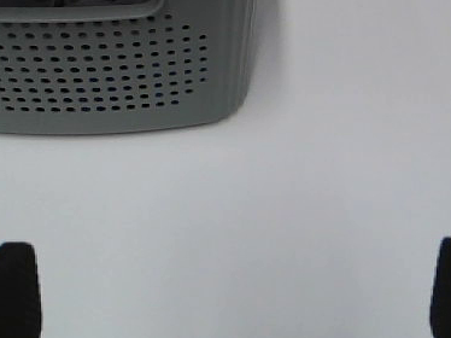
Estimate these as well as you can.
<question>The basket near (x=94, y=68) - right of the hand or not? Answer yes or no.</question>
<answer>no</answer>
